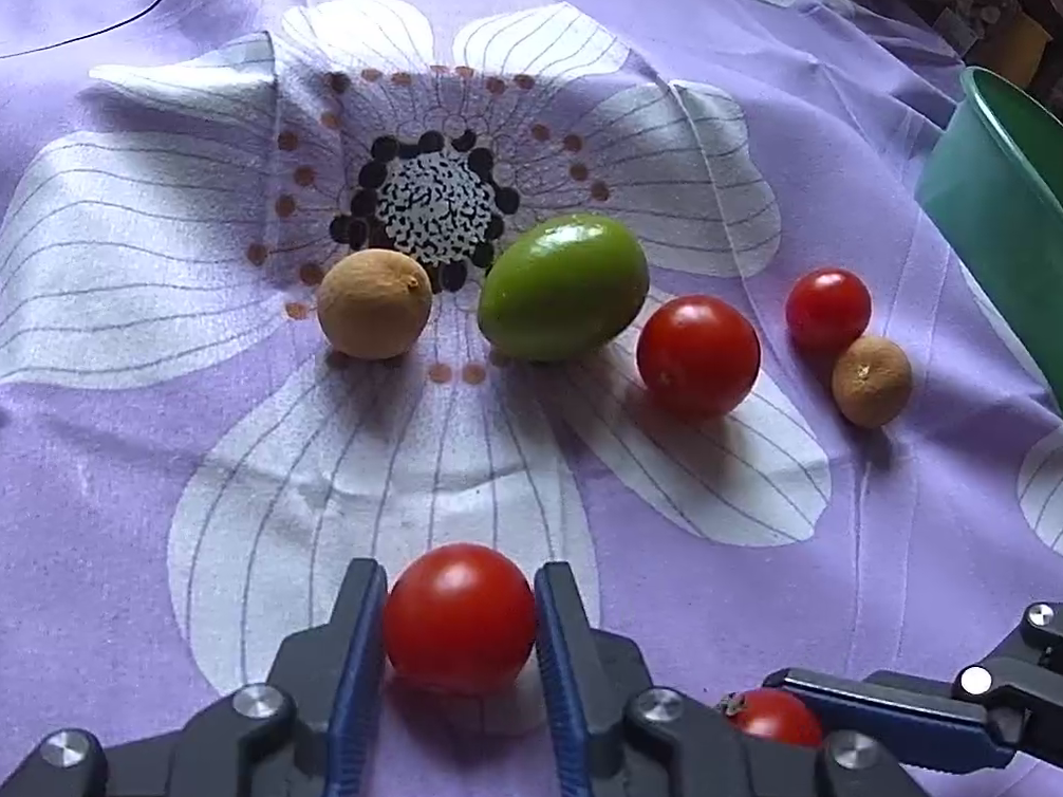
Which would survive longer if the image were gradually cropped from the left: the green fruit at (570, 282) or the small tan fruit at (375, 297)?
the green fruit

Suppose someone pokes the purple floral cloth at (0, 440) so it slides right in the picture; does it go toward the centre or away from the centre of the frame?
toward the centre

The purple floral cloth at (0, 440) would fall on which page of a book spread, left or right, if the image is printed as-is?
left

